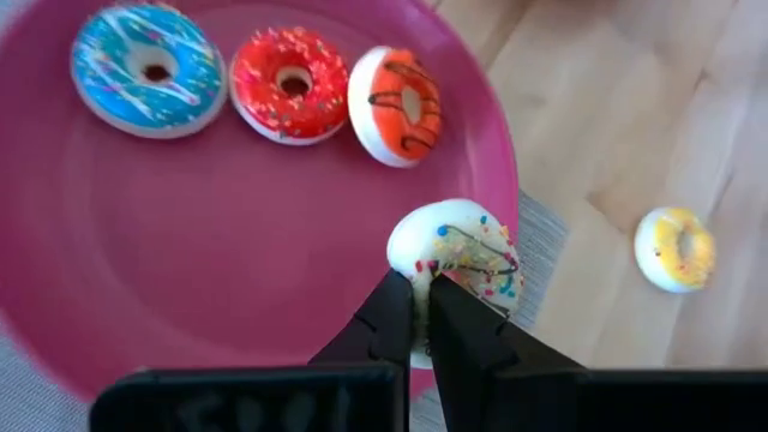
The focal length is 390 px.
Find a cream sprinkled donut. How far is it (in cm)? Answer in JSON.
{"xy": [676, 262], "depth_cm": 23.1}
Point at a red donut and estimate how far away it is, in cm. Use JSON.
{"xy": [289, 76], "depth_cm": 16.4}
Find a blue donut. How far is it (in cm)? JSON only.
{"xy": [148, 65], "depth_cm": 14.4}
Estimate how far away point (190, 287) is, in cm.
14.9
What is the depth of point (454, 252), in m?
0.104
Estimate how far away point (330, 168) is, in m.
0.179
